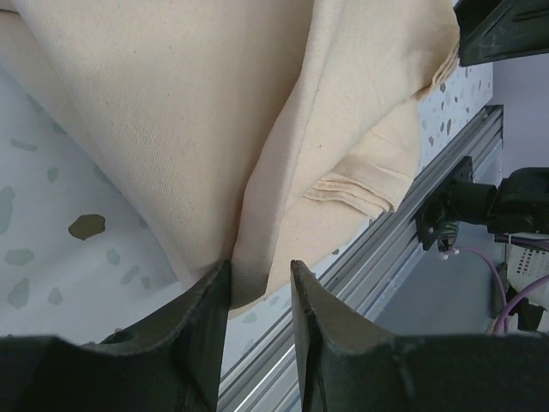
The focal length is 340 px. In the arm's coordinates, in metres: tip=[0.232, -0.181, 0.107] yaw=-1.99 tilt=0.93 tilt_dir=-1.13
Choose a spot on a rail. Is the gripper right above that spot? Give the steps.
Rail: at (403, 232)
Spot straight below the gripper: (165, 223)
Offset right in the image ≈ 0.344 m
Offset up in the image ≈ -0.066 m
Image right, in the arm's axes = (cos(yaw), sin(yaw)) = (cos(-1.99), sin(-1.99)) = (-0.407, -0.913)
Image up, in the arm's axes = (-sin(yaw), cos(yaw)) = (0.913, -0.407)
Move = offset right · image right + offset up · image up = 0.344 · (-0.407, -0.913) + (-0.066) · (0.913, -0.407) = (-0.200, -0.287) m
New position = tip + move = (0.232, -0.181) + (-0.200, -0.287) = (0.032, -0.468) m
Length of the move = √((-0.200)² + (-0.287)²) = 0.350 m
Lined up (within 0.02 m)? 0.350 ≥ 0.02, so no
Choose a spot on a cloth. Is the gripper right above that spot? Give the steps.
Cloth: at (249, 279)
Spot straight below the gripper: (165, 223)
Offset right in the image ≈ -0.011 m, ignoring height (the point only appears right of the landing spot because of the viewpoint)
Offset up in the image ≈ -0.003 m
Image right, in the arm's axes = (cos(yaw), sin(yaw)) = (cos(-1.99), sin(-1.99)) = (-0.407, -0.913)
Image up, in the arm's axes = (-sin(yaw), cos(yaw)) = (0.913, -0.407)
Move = offset right · image right + offset up · image up = -0.011 · (-0.407, -0.913) + (-0.003) · (0.913, -0.407) = (0.002, 0.011) m
New position = tip + move = (0.232, -0.181) + (0.002, 0.011) = (0.234, -0.170) m
Length of the move = √(0.002² + 0.011²) = 0.011 m
Lined up (within 0.02 m)? 0.011 < 0.02, so yes
